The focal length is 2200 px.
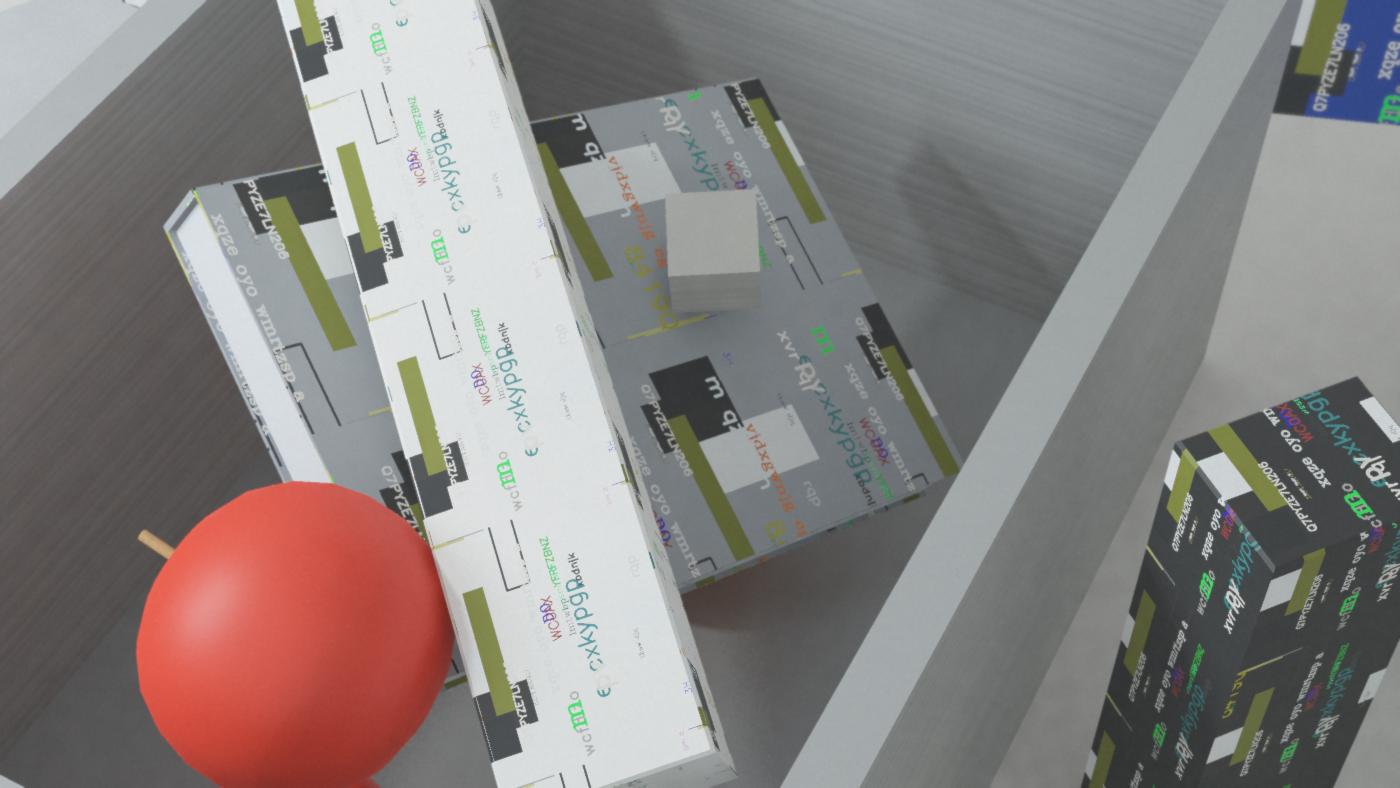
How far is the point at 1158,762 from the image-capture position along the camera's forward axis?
508mm

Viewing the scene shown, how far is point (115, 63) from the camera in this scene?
55.3 centimetres

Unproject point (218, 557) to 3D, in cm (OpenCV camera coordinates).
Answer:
(-9.6, 3.3, 44.1)

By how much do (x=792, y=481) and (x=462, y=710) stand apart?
123 millimetres

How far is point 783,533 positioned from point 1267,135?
312 millimetres

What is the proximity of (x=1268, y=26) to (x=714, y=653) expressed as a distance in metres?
0.233

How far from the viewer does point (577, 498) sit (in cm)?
45.9

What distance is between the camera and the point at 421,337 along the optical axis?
475 mm

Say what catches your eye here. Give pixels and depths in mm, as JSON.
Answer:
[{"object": "cube", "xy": [713, 251], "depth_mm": 561}]

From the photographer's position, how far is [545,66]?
29.67 inches

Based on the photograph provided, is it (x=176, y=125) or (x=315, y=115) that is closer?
(x=315, y=115)

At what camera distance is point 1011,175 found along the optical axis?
0.685m

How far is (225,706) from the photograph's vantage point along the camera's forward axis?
0.435 metres

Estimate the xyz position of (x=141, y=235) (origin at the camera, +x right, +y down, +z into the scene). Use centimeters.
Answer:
(-14.7, -4.2, 58.2)

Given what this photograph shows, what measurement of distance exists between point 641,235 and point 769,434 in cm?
6.3

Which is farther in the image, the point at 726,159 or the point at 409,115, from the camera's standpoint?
the point at 726,159

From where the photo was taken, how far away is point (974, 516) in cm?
46.3

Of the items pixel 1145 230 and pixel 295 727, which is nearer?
pixel 295 727
